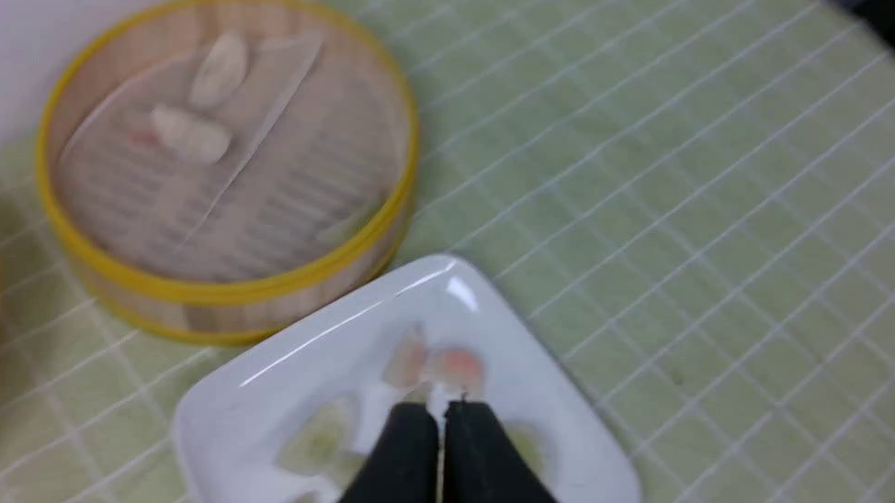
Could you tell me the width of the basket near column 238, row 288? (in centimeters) 26.5
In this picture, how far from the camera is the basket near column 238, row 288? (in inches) 20.3
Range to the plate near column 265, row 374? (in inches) 21.6
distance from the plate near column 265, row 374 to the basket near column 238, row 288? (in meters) 0.069
